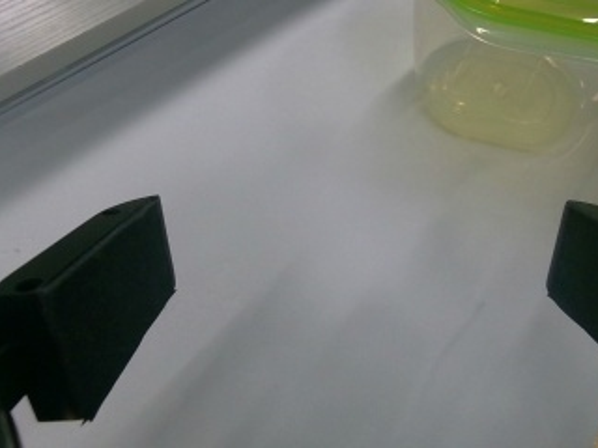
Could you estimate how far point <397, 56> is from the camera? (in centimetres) The depth is 18.8 centimetres.
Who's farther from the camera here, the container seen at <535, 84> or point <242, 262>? It's the container seen at <535, 84>.
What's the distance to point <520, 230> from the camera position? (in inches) The camera is 5.5 inches from point <520, 230>.
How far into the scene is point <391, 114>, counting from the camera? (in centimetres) The depth is 17.0 centimetres.
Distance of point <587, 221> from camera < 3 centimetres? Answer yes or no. no
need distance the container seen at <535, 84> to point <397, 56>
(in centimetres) approx 6.5 centimetres
